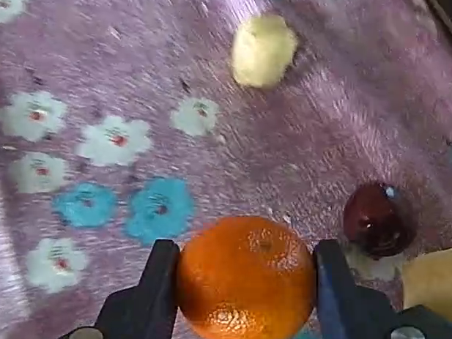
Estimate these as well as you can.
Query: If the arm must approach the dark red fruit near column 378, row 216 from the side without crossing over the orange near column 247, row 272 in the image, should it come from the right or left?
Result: right
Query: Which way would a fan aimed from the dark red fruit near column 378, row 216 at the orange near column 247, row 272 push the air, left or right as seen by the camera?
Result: left
